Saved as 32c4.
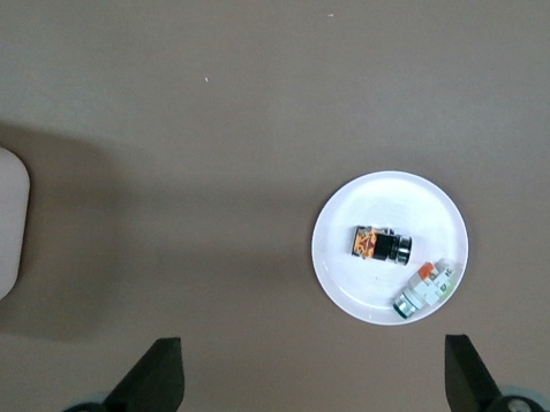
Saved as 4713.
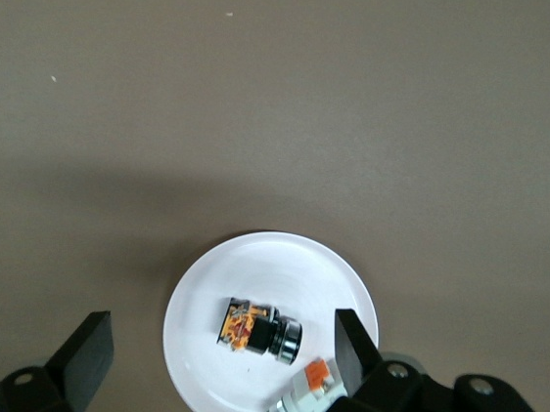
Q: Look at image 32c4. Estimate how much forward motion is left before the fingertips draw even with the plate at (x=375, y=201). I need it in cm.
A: 37.3 cm.
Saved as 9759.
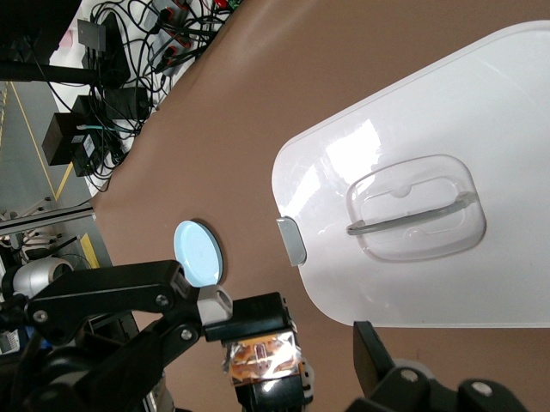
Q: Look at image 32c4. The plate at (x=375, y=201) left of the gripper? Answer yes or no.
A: no
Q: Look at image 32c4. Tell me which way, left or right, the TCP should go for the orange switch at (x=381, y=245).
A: Should be right.
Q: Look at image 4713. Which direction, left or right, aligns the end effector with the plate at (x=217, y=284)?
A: Pretty sure it's left.
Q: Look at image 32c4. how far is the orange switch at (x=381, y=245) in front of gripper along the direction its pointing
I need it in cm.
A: 34.1 cm from the fingertips.
